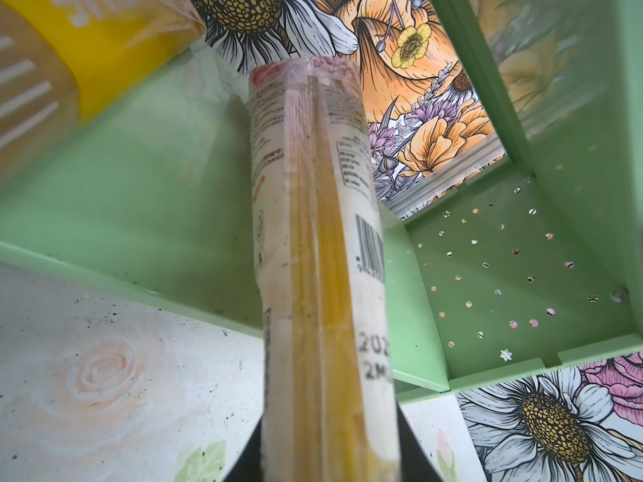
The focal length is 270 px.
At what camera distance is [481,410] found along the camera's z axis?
564 millimetres

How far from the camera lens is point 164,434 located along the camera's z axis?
0.639ft

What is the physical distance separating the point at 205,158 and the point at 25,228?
83 millimetres

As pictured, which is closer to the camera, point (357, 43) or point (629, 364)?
point (357, 43)

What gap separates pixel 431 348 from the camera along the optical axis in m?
0.259

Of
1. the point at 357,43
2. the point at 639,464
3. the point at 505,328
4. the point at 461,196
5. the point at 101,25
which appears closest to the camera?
the point at 101,25

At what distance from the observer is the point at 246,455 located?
0.063 meters

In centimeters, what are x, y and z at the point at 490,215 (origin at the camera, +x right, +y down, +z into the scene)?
(19.0, -2.8, 29.7)

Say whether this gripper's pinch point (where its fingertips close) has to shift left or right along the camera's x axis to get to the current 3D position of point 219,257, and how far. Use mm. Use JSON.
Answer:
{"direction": "left", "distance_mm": 53}

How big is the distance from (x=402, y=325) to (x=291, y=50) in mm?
364

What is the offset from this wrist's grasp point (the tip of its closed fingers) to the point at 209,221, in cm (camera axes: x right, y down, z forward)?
(-6.0, -5.8, 4.5)

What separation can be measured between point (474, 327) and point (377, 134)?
0.397 metres

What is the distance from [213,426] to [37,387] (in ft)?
0.363

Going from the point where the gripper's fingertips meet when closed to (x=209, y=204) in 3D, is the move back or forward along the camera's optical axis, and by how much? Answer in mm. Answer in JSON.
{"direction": "forward", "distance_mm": 49}

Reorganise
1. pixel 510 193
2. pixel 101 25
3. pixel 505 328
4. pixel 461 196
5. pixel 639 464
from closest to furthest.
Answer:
pixel 101 25
pixel 505 328
pixel 510 193
pixel 461 196
pixel 639 464

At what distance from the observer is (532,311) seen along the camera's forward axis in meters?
0.233

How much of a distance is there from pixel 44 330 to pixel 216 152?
0.486 ft

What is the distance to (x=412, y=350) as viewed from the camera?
0.231 meters

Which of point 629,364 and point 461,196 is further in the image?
point 629,364

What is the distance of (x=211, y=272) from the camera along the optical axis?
0.129m

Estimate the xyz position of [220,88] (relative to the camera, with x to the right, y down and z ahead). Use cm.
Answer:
(-7.3, -10.4, 19.7)

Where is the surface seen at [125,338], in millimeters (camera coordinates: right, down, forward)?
(-140, 65, 202)

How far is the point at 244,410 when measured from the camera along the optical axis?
0.784 ft

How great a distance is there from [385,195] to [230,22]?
514mm

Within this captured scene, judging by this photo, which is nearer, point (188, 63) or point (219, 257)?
point (219, 257)

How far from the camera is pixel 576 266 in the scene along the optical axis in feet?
0.733

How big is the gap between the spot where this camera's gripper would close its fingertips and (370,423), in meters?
0.046
